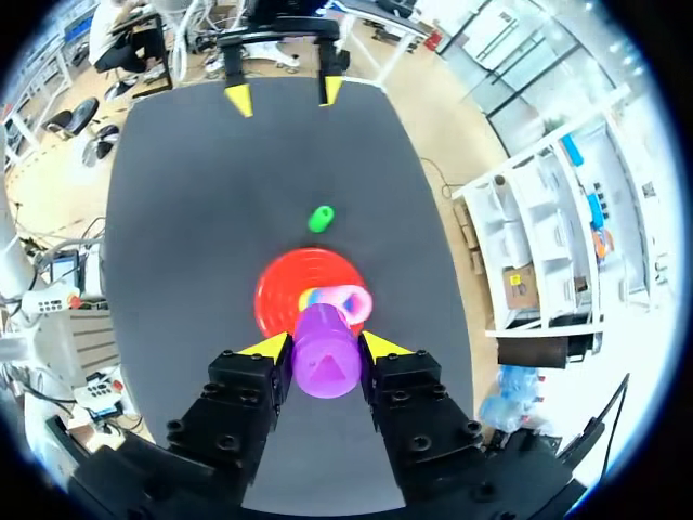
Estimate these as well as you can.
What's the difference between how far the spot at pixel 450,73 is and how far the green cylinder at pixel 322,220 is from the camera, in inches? Roughly 77.8 inches
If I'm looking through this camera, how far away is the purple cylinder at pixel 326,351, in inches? Roughly 3.2 inches
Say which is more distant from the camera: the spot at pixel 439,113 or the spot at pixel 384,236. The spot at pixel 439,113
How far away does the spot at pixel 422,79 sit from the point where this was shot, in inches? Roughly 74.9 inches
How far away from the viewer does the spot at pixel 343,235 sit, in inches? Roughly 15.3 inches
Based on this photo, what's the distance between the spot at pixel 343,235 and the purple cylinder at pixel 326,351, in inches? Roughly 12.4 inches
